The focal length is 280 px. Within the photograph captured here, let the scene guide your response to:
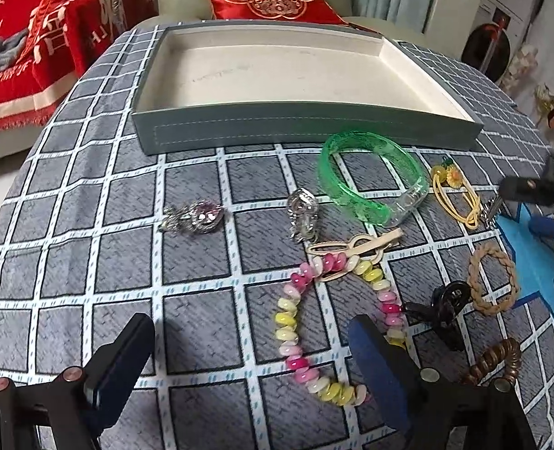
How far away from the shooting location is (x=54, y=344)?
0.098m

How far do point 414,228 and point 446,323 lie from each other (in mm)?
66

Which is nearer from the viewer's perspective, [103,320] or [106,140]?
[103,320]

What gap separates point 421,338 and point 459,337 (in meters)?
0.024

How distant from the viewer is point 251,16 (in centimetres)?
64.6

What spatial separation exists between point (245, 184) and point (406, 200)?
9.6 centimetres

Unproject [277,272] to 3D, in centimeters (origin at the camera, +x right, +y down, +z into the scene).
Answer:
(0.0, 2.3, 13.4)

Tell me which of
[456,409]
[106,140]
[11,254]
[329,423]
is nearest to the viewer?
[456,409]

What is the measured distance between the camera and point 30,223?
135 mm

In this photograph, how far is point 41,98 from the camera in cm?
55.8

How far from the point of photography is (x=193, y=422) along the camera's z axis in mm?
91

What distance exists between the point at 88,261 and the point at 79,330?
3.9cm

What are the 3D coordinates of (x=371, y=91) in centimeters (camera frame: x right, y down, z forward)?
(9.8, -13.6, 25.3)

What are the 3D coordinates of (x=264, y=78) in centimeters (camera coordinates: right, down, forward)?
(-0.9, -13.9, 23.9)

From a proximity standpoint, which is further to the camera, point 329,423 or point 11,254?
point 11,254

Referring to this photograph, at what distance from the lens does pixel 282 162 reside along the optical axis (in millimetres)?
178

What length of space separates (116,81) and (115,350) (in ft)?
0.922

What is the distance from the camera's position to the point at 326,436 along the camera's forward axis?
0.305 ft

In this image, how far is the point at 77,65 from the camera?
551 millimetres

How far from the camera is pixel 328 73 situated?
0.264 metres

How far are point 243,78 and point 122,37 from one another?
0.285 m

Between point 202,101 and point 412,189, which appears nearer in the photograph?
point 412,189

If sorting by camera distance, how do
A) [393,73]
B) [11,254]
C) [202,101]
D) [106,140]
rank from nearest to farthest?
[11,254], [106,140], [202,101], [393,73]
